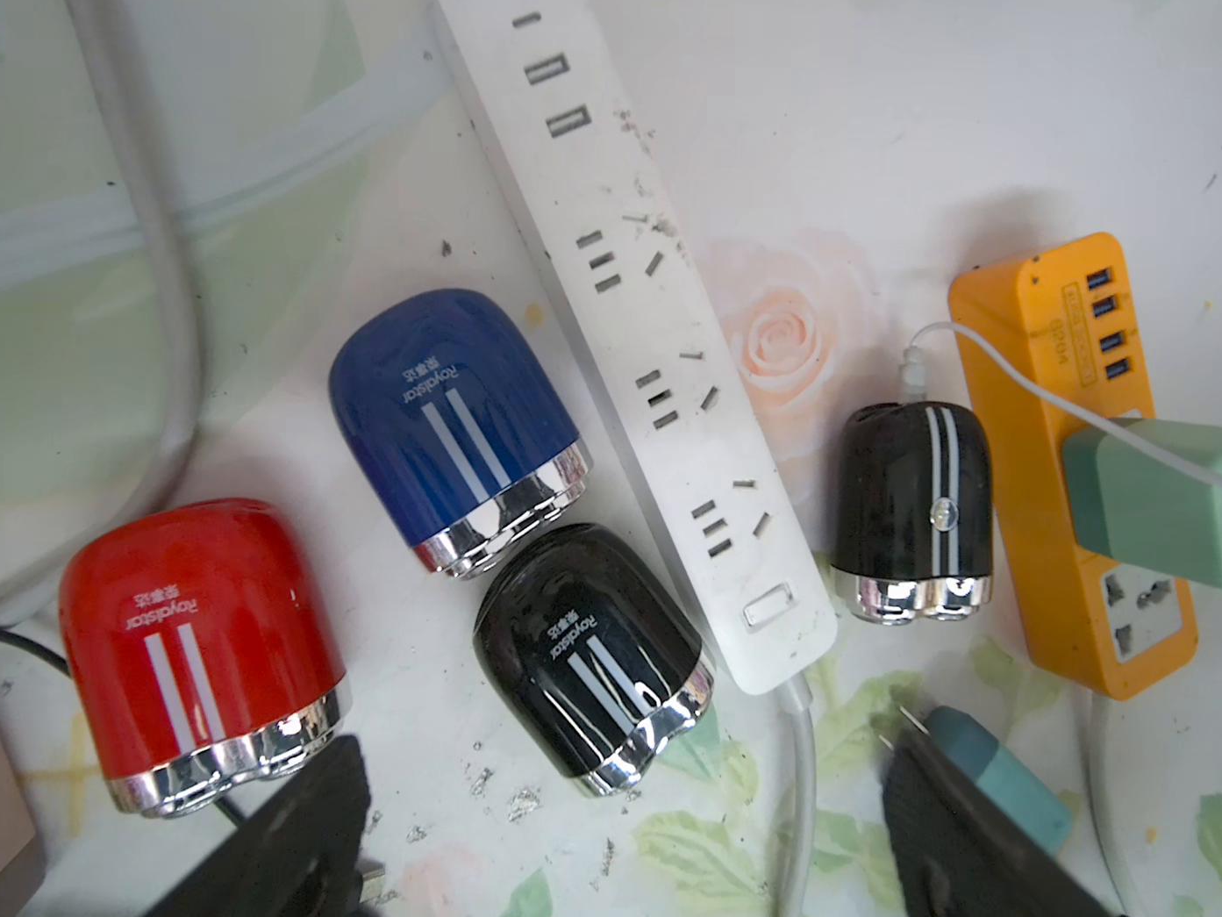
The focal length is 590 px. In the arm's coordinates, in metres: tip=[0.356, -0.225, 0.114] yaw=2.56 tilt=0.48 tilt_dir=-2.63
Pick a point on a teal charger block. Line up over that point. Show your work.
Teal charger block: at (1168, 525)
Where the gripper would land: (573, 614)
Offset right in the image ≈ 0.178 m
Offset up in the image ≈ 0.021 m
Image right, in the arm's axes = (cos(yaw), sin(yaw)) = (cos(2.56), sin(2.56)) = (-0.836, 0.549)
Image up, in the arm's axes = (-sin(yaw), cos(yaw)) = (-0.549, -0.836)
Move = offset right × image right + offset up × image up = 0.178 × (-0.836, 0.549) + 0.021 × (-0.549, -0.836) = (-0.160, 0.080) m
New position = tip + move = (0.356, -0.225) + (-0.160, 0.080) = (0.196, -0.145) m
Length of the move = √((-0.160)² + 0.080²) = 0.179 m
Already lined up (within 0.02 m)? 0.179 ≥ 0.02, so no
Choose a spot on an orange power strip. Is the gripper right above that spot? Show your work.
Orange power strip: at (1051, 305)
Where the gripper would land: (573, 614)
Offset right in the image ≈ 0.168 m
Offset up in the image ≈ 0.088 m
Image right, in the arm's axes = (cos(yaw), sin(yaw)) = (cos(2.56), sin(2.56)) = (-0.836, 0.549)
Image up, in the arm's axes = (-sin(yaw), cos(yaw)) = (-0.549, -0.836)
Move = offset right × image right + offset up × image up = 0.168 × (-0.836, 0.549) + 0.088 × (-0.549, -0.836) = (-0.189, 0.019) m
New position = tip + move = (0.356, -0.225) + (-0.189, 0.019) = (0.167, -0.206) m
Length of the move = √((-0.189)² + 0.019²) = 0.190 m
Lined up (within 0.02 m)? 0.190 ≥ 0.02, so no
